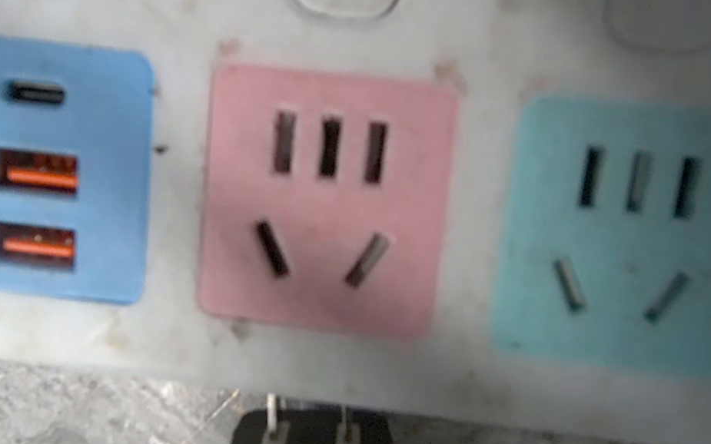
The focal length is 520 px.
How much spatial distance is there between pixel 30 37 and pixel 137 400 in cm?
7.2

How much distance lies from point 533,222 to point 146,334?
59mm

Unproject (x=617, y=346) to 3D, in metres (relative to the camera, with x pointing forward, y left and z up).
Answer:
(0.086, -0.041, -0.019)

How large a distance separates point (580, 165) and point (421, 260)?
0.03 m

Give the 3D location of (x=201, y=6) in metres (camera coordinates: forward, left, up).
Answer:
(0.071, 0.022, 0.028)

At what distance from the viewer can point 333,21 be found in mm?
73

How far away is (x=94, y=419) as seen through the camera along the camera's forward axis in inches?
4.28

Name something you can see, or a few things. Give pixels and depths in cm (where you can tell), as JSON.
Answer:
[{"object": "white power strip", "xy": [520, 40], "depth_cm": 7.6}, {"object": "black two-pin plug", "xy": [308, 439]}]

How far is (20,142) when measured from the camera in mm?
70

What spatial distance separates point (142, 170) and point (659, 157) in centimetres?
7.4

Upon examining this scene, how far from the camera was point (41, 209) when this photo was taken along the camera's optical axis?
7.2cm

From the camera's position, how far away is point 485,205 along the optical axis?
7.6cm

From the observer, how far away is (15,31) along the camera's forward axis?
70mm

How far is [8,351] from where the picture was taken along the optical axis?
0.250ft

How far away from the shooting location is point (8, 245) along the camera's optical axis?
7.3cm
